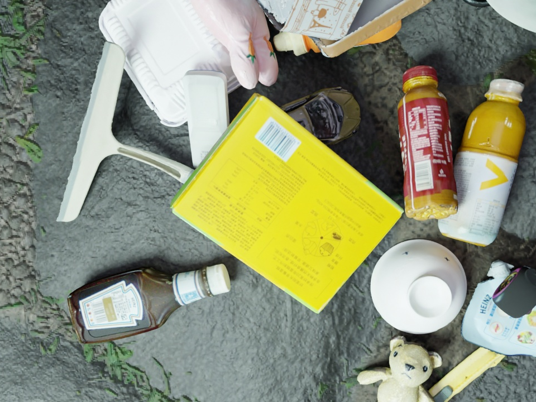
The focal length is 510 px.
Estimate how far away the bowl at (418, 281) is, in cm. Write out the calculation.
Opposite edges: (370, 286), (467, 286)
Physical size ≈ 11.5 cm
Size in pixels = 467 - 370 = 97 px
Depth = focal length · physical size / size in pixels = 510 · 11.5 / 97 = 60.5 cm
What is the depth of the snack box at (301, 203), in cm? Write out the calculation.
Opposite edges: (211, 149), (360, 264)
Physical size ≈ 21.3 cm
Size in pixels = √((360 - 211)² + (264 - 149)²) = 188 px
Depth = focal length · physical size / size in pixels = 510 · 21.3 / 188 = 57.8 cm
